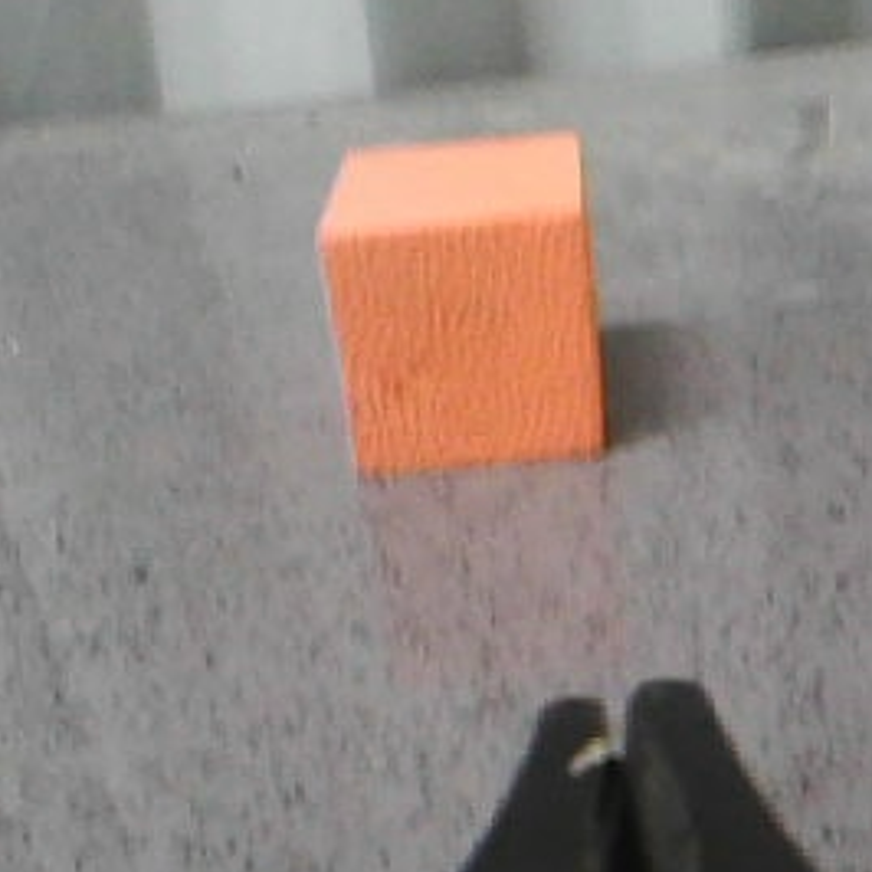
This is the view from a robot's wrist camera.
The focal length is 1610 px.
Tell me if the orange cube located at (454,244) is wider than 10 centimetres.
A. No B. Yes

A

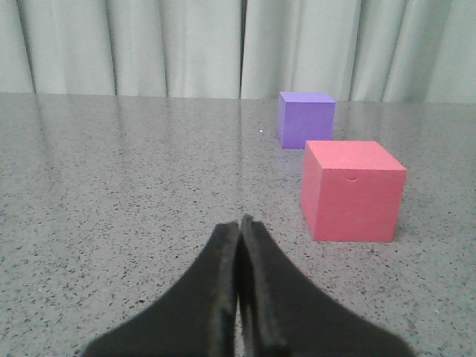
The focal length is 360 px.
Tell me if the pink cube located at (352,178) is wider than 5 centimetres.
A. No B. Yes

B

